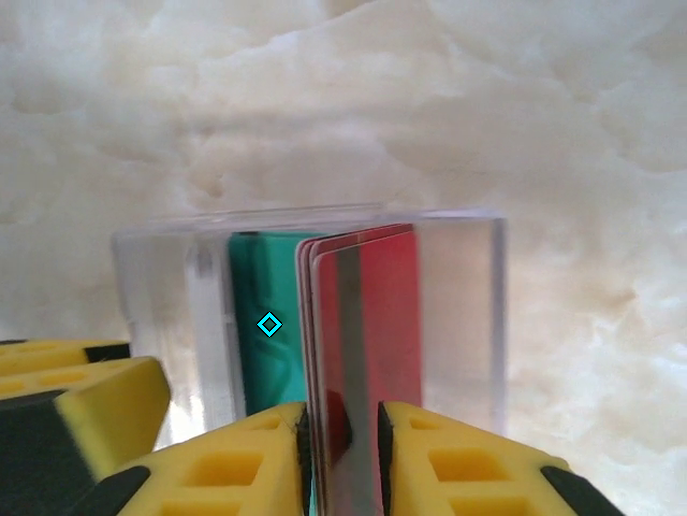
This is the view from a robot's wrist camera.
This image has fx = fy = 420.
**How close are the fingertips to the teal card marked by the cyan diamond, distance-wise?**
approx 3.9 cm

